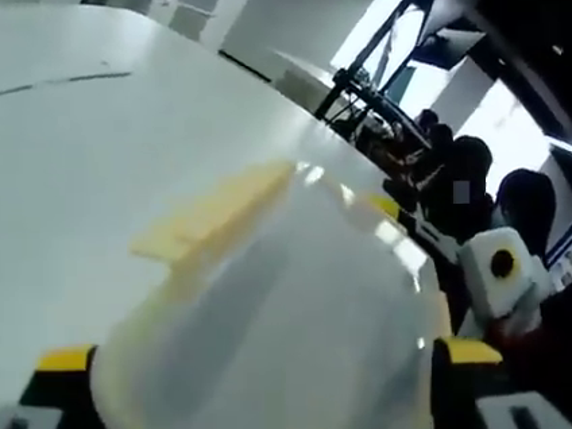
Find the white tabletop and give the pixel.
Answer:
(3, 190)

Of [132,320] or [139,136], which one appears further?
[139,136]

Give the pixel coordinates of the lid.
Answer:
(273,352)

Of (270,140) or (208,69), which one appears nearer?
(270,140)

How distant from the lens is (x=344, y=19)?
372.2 centimetres

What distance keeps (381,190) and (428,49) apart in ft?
4.507

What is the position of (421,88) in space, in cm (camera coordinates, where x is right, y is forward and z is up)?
(226.6, 396.5, 205.5)

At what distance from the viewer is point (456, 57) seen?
1.069 metres

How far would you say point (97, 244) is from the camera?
14.3 centimetres

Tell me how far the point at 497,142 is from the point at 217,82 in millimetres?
5159

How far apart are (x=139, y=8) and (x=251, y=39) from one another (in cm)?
255.7

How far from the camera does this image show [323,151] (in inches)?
20.46

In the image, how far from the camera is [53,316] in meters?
0.098

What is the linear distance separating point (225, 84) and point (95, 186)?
0.418m

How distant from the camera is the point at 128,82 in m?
0.309

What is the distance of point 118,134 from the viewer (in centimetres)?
22.4

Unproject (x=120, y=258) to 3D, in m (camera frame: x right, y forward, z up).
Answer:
(-0.098, 0.148, -0.026)

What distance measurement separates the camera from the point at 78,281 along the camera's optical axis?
120 millimetres

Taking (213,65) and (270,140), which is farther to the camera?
(213,65)
